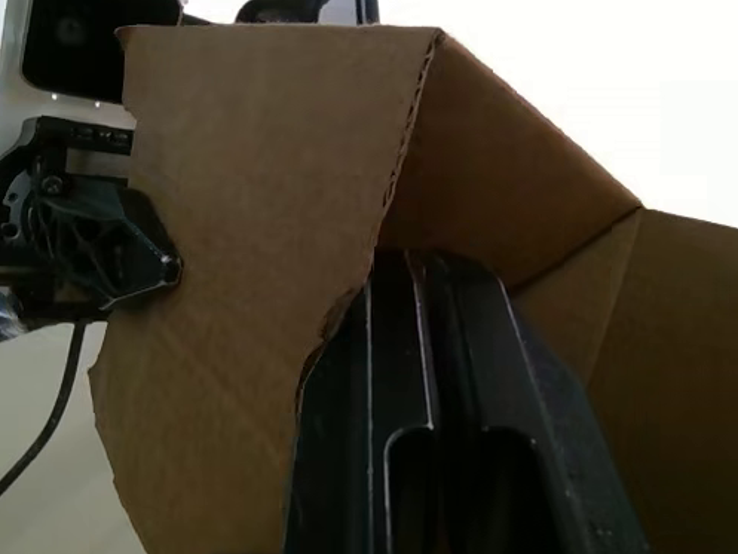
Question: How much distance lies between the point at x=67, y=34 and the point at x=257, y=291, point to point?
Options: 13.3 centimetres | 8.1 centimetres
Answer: 13.3 centimetres

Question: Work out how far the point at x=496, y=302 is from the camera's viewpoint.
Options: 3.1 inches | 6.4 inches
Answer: 3.1 inches

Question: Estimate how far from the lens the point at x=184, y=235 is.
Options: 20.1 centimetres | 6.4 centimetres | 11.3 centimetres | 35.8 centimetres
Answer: 11.3 centimetres

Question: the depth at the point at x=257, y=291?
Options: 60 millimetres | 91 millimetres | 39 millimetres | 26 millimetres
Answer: 91 millimetres

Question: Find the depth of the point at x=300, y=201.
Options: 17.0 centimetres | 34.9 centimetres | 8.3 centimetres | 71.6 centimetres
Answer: 8.3 centimetres

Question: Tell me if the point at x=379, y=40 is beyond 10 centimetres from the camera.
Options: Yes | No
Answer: No

